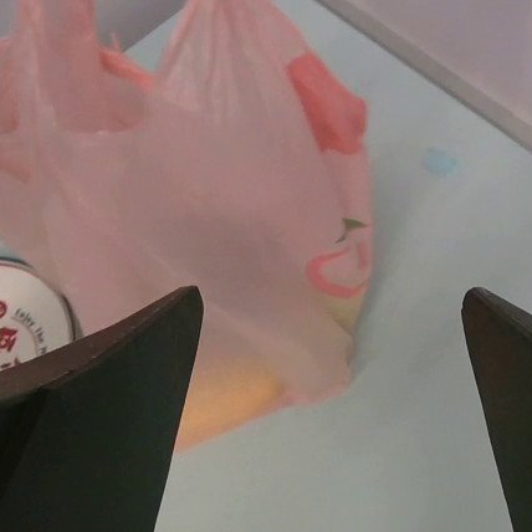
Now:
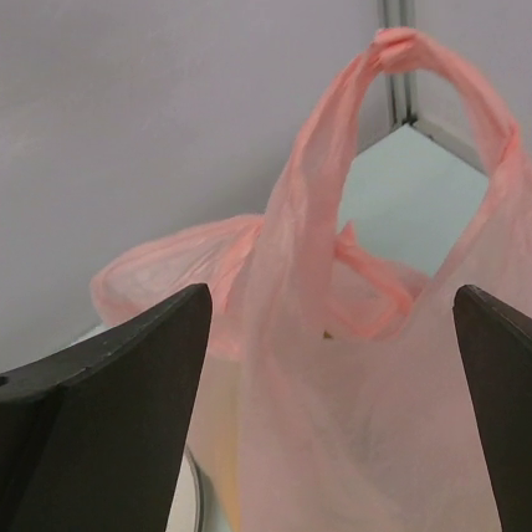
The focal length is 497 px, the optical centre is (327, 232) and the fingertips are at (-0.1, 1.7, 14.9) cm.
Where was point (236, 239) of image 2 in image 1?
[6, 55]
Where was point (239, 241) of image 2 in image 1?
[8, 57]
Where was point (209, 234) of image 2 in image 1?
out of view
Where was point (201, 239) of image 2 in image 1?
out of view
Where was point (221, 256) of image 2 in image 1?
out of view
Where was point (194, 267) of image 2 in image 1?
out of view
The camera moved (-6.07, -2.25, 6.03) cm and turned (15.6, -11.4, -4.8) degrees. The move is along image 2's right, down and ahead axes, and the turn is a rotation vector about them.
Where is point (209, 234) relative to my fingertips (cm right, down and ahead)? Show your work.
Same point in image 1: out of view, so can't triangulate
Depth ~ 22.0 cm
Right of the camera = (x - centre x) * depth / focal length = (209 - 327) * 22.0 / 497 = -5.2 cm
Down from the camera = (y - centre y) * depth / focal length = (234 - 232) * 22.0 / 497 = 0.1 cm
Offset = (right, down, depth) - fingertips = (-5.2, 0.1, 22.0) - (-0.1, 1.7, 14.9) = (-5.1, -1.6, 7.1) cm
Would the fingertips close on that exact spot? no
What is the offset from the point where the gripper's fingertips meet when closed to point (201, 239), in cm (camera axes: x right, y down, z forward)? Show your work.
Same point in image 1: out of view, so can't triangulate
Depth ~ 22.0 cm
Right of the camera = (x - centre x) * depth / focal length = (201 - 327) * 22.0 / 497 = -5.6 cm
Down from the camera = (y - centre y) * depth / focal length = (239 - 232) * 22.0 / 497 = 0.3 cm
Offset = (right, down, depth) - fingertips = (-5.6, 0.3, 22.0) - (-0.1, 1.7, 14.9) = (-5.5, -1.4, 7.1) cm
Would the fingertips close on that exact spot? no
